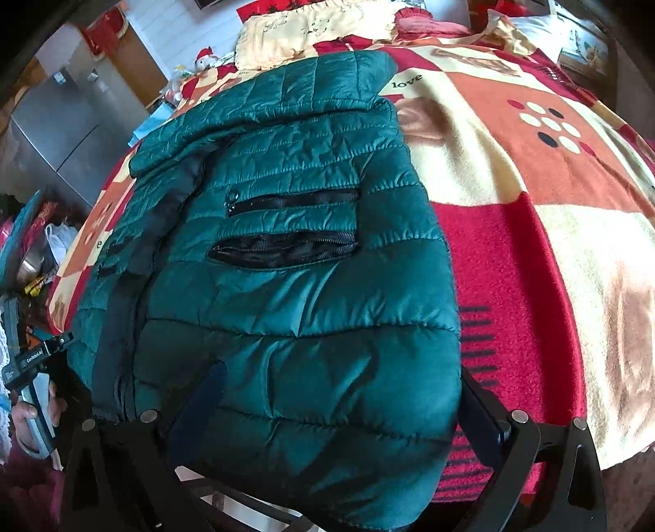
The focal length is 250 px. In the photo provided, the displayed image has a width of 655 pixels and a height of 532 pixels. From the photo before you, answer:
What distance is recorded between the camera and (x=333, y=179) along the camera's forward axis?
0.17 meters

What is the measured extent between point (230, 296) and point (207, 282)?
27 mm

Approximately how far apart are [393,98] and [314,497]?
421 mm

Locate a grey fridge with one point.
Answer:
[61,122]

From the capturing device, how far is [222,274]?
0.16m

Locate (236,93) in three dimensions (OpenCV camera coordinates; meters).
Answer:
(-0.136, -0.290, 0.268)

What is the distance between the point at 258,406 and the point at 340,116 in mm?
265

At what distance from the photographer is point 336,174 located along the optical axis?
17.5 cm

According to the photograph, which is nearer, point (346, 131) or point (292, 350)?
point (292, 350)

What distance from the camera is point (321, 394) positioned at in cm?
10.0

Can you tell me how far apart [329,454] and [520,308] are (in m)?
0.13

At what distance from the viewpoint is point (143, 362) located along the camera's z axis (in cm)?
14.2

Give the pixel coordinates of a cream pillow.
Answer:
(315, 29)

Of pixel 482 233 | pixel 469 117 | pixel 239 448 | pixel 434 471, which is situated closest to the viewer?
pixel 434 471

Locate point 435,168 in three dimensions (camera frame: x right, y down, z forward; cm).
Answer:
(9.1, -10.4, 18.5)

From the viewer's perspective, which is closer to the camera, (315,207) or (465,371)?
(465,371)

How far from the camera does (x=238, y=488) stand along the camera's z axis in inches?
3.82

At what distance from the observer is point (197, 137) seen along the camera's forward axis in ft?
0.88

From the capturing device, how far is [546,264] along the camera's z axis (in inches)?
4.65
